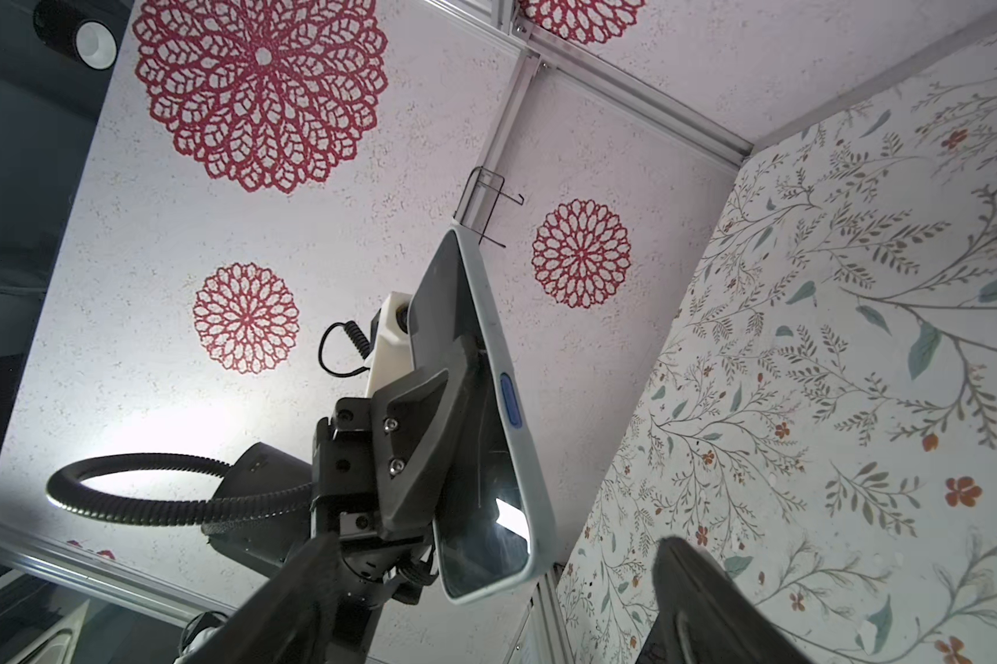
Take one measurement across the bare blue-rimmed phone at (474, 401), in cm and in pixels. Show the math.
True size: about 15.0 cm
Endpoints: (448, 230), (504, 590)
Size in the image = sqrt((504 - 448)^2 + (590 - 230)^2) = 364 px
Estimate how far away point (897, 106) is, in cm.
36.5
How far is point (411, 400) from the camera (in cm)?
18.6
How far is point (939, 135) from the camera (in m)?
0.32
